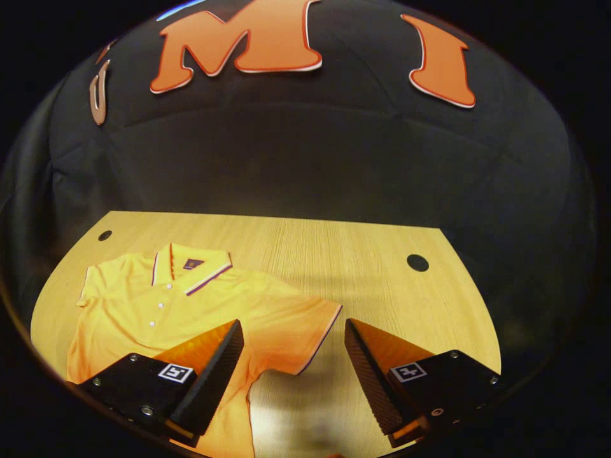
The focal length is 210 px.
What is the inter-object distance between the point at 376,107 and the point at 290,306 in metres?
0.41

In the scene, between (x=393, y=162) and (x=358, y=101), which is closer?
(x=358, y=101)

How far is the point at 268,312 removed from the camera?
273mm

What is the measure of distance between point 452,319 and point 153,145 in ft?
2.46

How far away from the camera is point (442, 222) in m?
0.47

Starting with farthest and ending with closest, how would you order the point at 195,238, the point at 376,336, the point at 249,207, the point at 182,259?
the point at 249,207 > the point at 195,238 > the point at 182,259 > the point at 376,336

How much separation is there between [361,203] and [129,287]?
1.719 feet

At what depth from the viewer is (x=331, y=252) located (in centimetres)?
40.1

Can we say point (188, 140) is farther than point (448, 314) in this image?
Yes

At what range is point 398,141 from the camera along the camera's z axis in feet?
1.08

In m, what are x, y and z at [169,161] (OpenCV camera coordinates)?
(-0.321, -0.187, 0.383)

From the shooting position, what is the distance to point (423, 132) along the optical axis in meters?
0.31

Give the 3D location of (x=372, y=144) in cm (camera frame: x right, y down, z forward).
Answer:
(13.0, -18.2, 34.4)

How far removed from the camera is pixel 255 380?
0.18 metres

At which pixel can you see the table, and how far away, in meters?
(366, 254), 0.398 meters

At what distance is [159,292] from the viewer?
0.870 feet

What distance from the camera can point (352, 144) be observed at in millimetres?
348

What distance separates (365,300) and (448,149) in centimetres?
38.2
